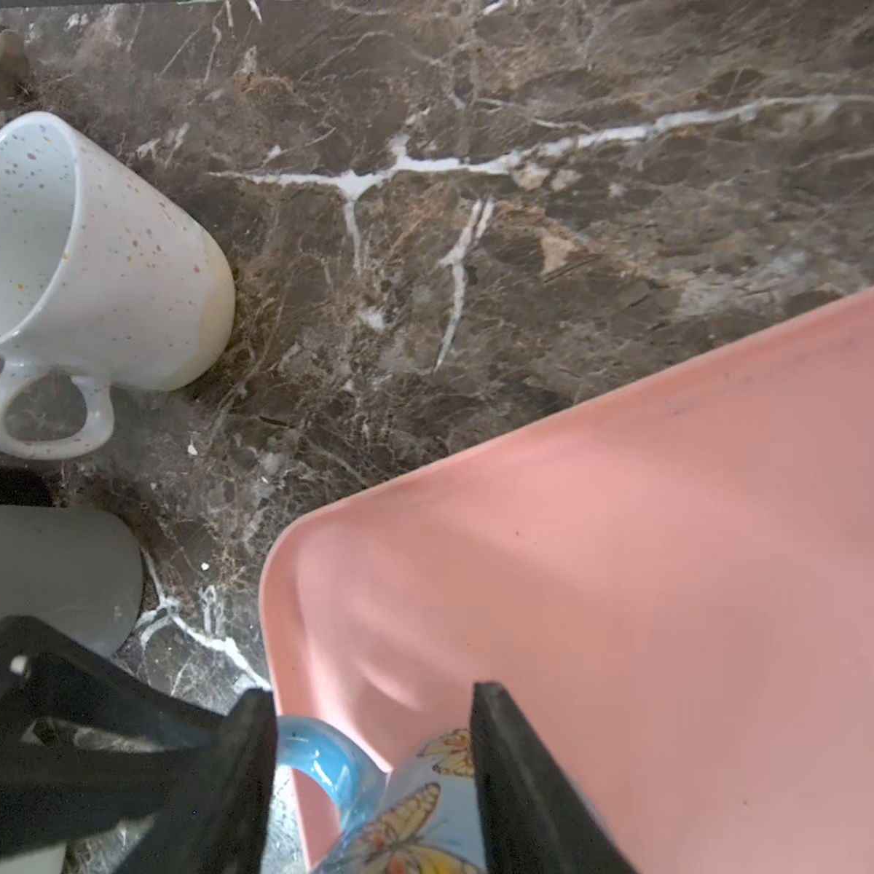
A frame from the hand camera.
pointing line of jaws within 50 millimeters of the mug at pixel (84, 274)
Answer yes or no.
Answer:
no
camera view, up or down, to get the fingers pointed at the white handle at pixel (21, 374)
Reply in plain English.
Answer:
Per the wrist feed, pointing the jaws at the white handle at pixel (21, 374) needs a move up.
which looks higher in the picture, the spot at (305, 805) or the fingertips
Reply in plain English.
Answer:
In the picture, the fingertips appear higher than the spot at (305, 805).
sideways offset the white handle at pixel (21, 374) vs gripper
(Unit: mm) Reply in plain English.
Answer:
The TCP must translate sideways to align with the white handle at pixel (21, 374), by 137 millimeters left.
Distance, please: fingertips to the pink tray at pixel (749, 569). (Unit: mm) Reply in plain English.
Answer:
Distance from the claw tips to the pink tray is estimated at 132 millimeters.
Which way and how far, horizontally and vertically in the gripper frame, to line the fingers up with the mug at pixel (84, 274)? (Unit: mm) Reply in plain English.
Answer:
In the tool frame, pointing the fingers straight at the mug at pixel (84, 274) calls for a shift of 101 millimeters left and 56 millimeters up.
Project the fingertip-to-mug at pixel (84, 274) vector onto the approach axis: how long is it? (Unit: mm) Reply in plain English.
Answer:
Ignoring sideways offset, the mug at pixel (84, 274) is ahead of the fingertips along the gripper's pointing direction by 120 millimeters.
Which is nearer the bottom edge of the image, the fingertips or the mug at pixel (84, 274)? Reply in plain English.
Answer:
The fingertips are closer to the bottom edge than the mug at pixel (84, 274).
